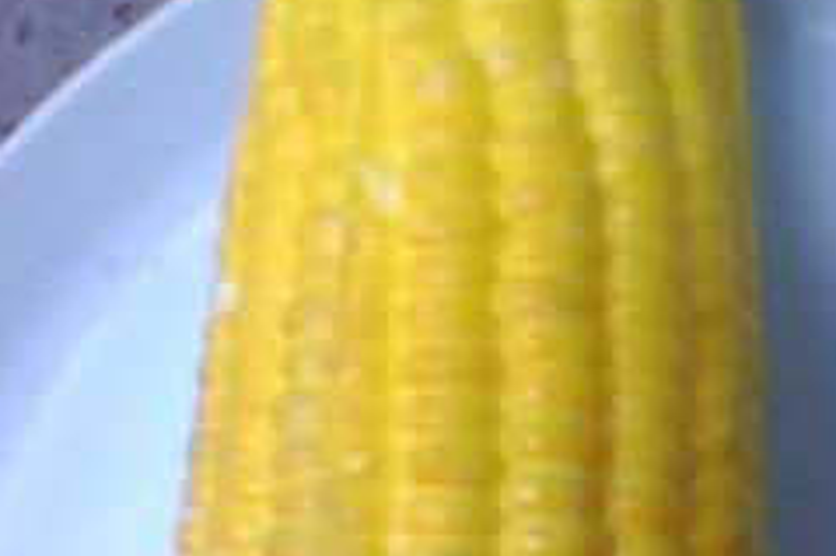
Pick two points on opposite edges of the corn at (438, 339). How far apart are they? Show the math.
True size ≈ 4.5 cm
Edges: (211, 337), (757, 344)
Size in pixels = √((757 - 211)² + (344 - 337)²) = 546 px
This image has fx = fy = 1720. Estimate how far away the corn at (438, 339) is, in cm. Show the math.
Distance from the camera = focal length × true size / size in pixels = 1720 × 4.5 / 546 = 14.2 cm
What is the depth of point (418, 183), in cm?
13.5
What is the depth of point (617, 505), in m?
0.128
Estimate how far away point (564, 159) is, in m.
0.134
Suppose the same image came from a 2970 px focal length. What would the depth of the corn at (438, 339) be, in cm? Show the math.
Distance from the camera = focal length × true size / size in pixels = 2970 × 4.5 / 546 = 24.5 cm
